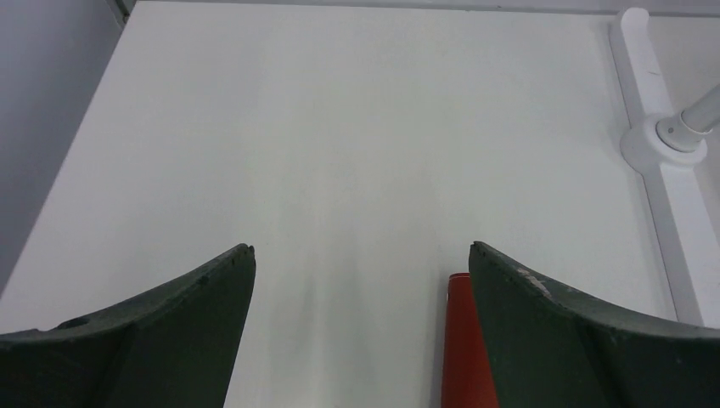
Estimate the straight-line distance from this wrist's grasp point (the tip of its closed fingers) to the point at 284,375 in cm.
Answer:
13.5

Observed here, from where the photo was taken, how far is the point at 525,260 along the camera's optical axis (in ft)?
0.916

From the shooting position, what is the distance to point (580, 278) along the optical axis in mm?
274

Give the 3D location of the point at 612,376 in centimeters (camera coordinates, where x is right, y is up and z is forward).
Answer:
(4.3, -2.9, 6.3)

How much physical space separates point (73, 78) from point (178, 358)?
1.303ft

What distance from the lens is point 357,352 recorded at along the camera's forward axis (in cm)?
24.3

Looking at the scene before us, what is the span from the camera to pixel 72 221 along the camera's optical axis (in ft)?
0.923

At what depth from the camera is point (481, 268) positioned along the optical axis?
131mm

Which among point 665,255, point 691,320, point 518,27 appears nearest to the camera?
point 691,320

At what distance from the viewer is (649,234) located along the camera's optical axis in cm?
29.4

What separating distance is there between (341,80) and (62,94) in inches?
10.45

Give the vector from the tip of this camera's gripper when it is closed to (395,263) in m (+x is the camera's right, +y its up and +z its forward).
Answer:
(0.024, -0.025, 0.125)

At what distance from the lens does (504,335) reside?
111 mm

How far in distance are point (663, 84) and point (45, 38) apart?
58.2 centimetres

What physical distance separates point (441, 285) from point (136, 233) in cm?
23.4

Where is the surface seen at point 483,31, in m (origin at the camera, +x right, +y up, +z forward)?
(0.134, 0.198, 0.416)

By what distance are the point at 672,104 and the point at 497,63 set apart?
0.589ft

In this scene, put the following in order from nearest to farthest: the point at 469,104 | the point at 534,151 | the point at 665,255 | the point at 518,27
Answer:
the point at 665,255
the point at 534,151
the point at 469,104
the point at 518,27

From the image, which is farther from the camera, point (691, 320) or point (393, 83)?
point (393, 83)

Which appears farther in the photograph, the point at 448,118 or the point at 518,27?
the point at 518,27

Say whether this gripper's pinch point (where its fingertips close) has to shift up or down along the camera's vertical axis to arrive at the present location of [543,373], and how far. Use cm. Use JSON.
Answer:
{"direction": "down", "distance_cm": 2.1}

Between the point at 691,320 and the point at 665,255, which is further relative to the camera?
the point at 665,255

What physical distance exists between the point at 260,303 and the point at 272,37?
0.936ft

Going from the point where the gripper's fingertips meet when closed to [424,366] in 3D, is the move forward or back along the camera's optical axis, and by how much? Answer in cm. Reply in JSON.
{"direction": "forward", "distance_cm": 9.1}

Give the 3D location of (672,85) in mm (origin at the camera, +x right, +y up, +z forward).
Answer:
(324, 126, 384)

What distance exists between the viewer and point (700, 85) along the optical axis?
385mm

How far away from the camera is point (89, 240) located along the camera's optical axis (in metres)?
0.274
